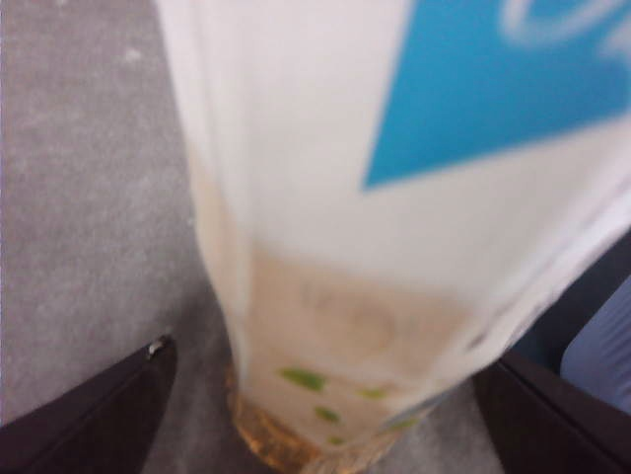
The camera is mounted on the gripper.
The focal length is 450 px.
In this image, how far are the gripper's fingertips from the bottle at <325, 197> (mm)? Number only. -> 79
